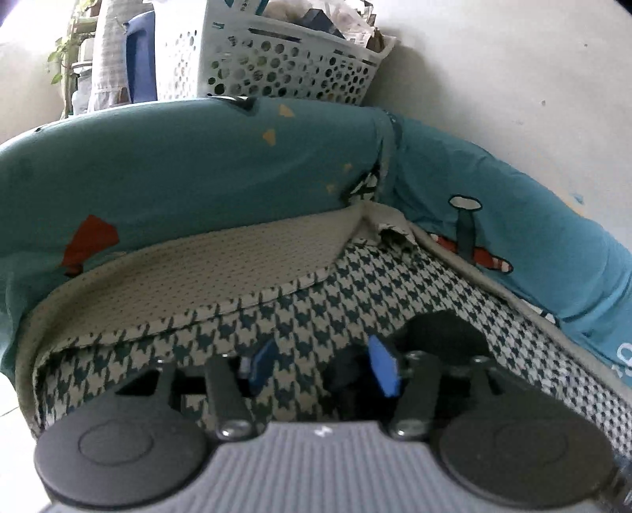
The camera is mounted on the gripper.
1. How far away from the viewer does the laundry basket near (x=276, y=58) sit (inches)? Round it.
~12 inches
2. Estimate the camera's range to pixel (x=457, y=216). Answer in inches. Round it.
~17 inches
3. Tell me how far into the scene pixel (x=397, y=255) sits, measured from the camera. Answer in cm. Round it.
~39 centimeters
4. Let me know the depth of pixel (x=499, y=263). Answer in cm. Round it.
~40 centimeters
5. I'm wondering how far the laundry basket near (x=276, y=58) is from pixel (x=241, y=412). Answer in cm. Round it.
~41 centimeters
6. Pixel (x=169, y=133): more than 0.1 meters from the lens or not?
yes
